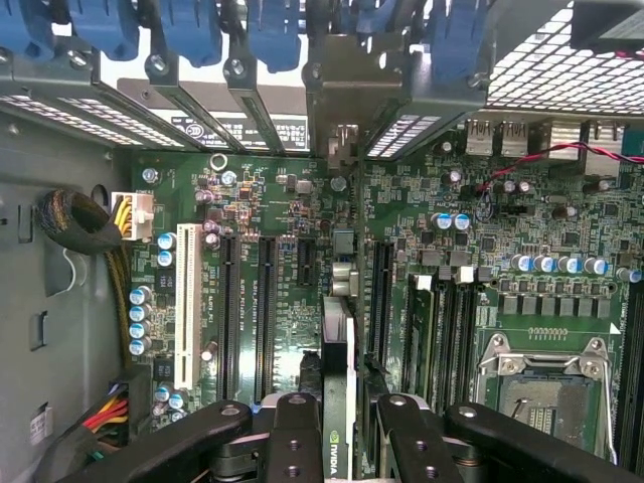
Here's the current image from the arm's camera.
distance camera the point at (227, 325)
around 21.4 centimetres
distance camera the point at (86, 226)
around 16.1 centimetres
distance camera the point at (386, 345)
around 21.5 centimetres
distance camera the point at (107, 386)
around 20.5 centimetres
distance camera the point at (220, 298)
around 21.3 centimetres
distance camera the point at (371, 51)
around 10.0 centimetres
